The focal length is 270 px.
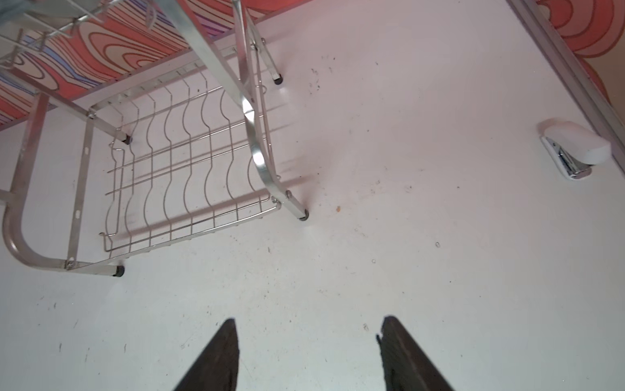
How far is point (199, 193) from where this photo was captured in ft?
1.425

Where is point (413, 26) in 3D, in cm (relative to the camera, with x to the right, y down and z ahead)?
(16.3, -25.5, 42.5)

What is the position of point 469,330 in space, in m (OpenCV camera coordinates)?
(0.165, 0.132, 0.300)

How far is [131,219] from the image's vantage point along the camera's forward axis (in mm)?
454

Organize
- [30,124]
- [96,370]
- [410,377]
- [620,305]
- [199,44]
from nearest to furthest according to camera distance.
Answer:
1. [410,377]
2. [199,44]
3. [620,305]
4. [30,124]
5. [96,370]

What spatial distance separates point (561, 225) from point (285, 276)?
1.055 ft

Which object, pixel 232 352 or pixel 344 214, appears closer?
pixel 232 352

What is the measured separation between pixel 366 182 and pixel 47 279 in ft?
1.821

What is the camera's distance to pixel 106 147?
51.7 centimetres

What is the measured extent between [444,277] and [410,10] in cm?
38.9

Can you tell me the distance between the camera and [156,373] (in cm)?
37.5

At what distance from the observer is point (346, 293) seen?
13.51 inches

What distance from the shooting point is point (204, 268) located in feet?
1.303

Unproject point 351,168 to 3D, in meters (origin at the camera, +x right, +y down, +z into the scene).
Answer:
(0.055, -0.036, 0.384)

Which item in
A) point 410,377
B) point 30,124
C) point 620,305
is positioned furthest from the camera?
point 30,124

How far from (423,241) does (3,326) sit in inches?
27.05

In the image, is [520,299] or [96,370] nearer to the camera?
[520,299]

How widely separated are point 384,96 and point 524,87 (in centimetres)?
17.7

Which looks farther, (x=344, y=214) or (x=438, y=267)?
(x=344, y=214)

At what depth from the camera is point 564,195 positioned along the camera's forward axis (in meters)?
0.314

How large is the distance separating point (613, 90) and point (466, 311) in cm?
33.8

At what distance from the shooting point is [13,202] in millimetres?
313

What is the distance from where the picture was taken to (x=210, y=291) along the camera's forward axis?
0.386 meters
